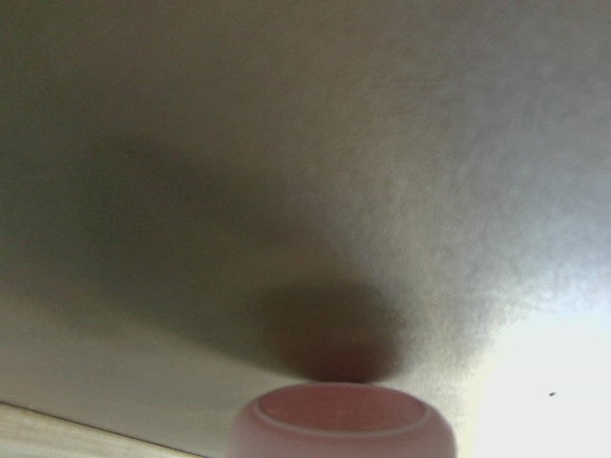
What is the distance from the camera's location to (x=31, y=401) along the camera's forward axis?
203 millimetres

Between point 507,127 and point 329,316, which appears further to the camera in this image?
point 329,316

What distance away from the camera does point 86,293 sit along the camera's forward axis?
0.095m

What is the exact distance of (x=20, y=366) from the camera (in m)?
0.151

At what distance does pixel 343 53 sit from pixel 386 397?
3.68 inches

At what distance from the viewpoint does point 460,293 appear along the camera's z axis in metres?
0.083

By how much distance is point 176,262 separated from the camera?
0.263ft

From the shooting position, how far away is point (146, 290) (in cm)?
9.1

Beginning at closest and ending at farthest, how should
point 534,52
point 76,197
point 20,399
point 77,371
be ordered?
point 534,52, point 76,197, point 77,371, point 20,399

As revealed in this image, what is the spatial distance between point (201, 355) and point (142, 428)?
15.6 centimetres

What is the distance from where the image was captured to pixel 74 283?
9.1cm

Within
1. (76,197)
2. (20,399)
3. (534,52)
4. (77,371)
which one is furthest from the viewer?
(20,399)

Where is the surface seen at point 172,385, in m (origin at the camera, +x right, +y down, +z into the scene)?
(-0.048, 0.056, 0.157)

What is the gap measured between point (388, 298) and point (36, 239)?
65mm

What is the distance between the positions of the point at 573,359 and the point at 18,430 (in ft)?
0.796

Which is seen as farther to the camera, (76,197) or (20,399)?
(20,399)

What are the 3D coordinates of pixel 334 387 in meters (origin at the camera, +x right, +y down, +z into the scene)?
(0.007, 0.042, 0.116)

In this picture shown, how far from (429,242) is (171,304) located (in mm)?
58

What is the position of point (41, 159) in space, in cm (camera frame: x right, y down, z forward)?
(-3.5, -0.9, 5.9)

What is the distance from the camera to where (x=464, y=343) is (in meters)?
0.105

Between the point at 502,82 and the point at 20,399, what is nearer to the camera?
the point at 502,82

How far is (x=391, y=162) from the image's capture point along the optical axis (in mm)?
54

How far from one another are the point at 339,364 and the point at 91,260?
73mm
